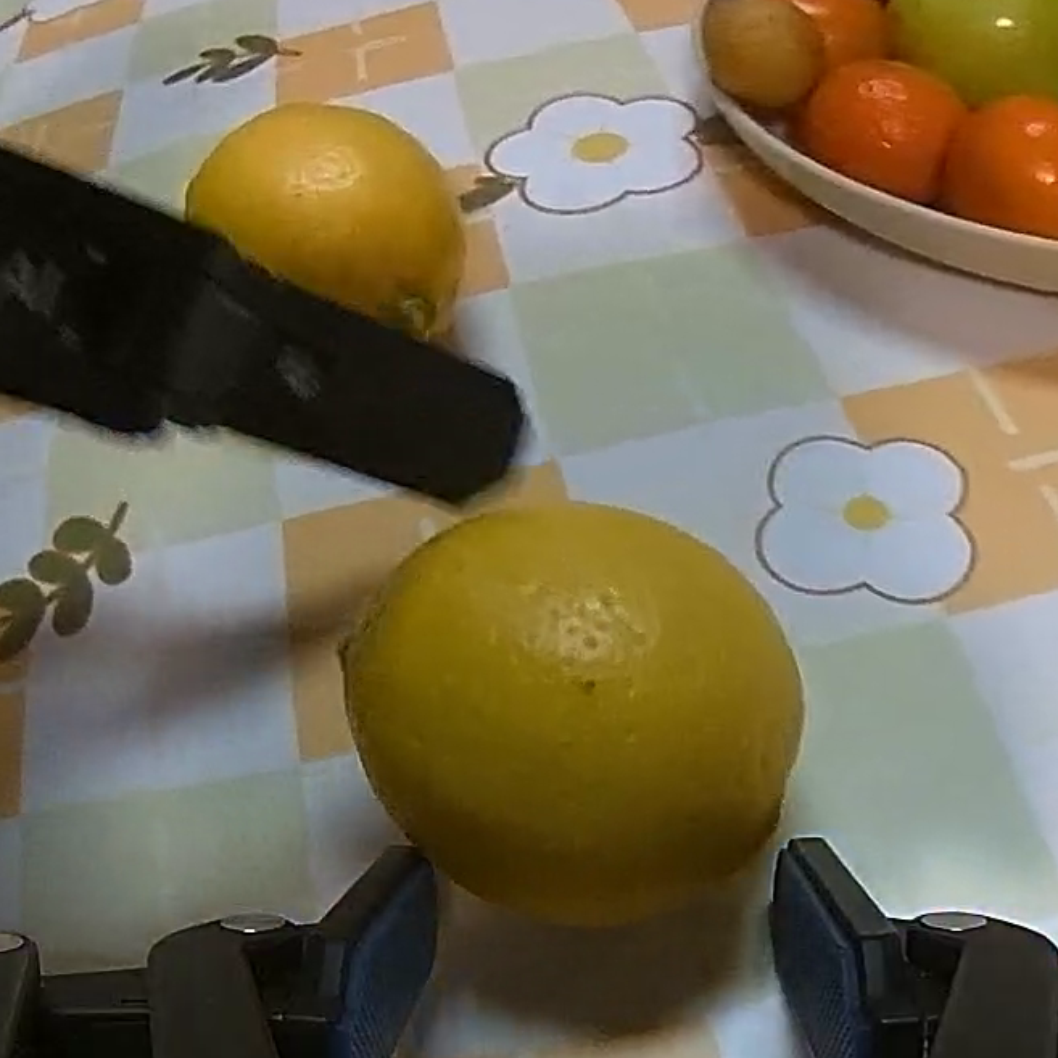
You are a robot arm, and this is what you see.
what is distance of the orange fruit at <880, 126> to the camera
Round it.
24 centimetres
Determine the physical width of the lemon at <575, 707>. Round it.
5 centimetres
